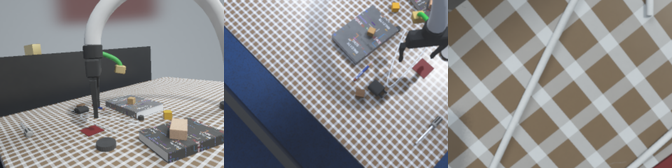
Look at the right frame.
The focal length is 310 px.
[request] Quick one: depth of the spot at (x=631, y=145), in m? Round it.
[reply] 0.17 m, roughly.
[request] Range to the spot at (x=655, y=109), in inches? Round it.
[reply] 6 in from the camera.
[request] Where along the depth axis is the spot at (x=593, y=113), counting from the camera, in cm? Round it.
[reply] 17 cm.
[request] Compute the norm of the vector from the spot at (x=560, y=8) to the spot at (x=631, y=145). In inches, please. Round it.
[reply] Around 3 in, point to point.
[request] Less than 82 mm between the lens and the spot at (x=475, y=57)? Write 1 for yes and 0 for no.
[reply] 0
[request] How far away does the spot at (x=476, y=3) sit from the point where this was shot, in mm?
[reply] Roughly 168 mm from the viewpoint.
